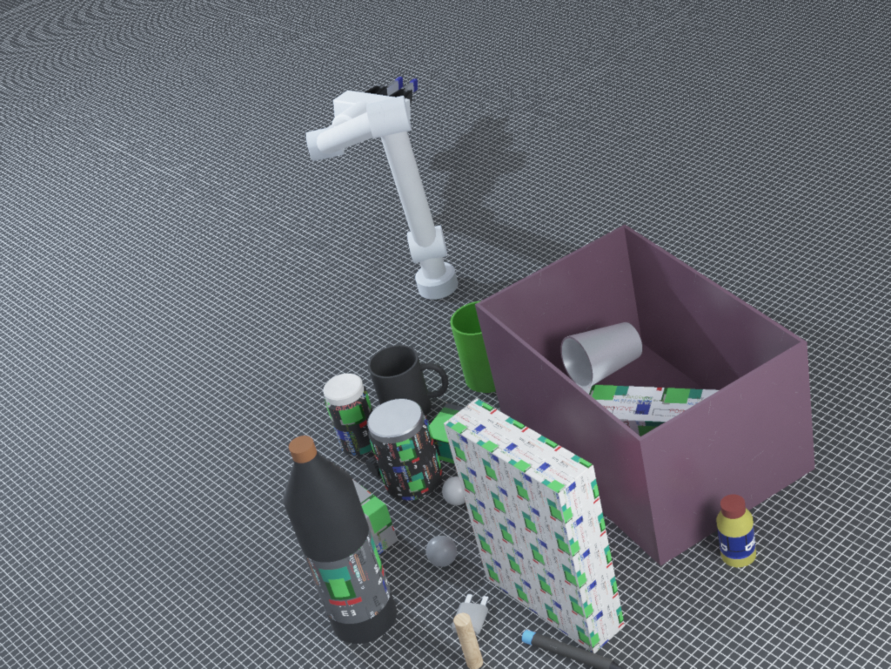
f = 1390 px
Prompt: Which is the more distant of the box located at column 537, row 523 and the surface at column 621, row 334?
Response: The surface at column 621, row 334

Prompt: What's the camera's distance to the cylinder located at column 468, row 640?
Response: ~5.5 ft

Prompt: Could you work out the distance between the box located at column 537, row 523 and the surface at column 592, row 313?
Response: ~1.7 ft

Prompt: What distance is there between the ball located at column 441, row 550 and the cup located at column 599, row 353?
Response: ~1.2 ft

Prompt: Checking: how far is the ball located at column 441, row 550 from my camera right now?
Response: ~6.0 ft

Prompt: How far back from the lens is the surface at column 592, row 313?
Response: ~6.7 ft

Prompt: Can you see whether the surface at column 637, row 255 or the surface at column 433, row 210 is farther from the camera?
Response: The surface at column 433, row 210

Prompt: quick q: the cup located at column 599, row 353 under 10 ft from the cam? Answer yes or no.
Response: Yes

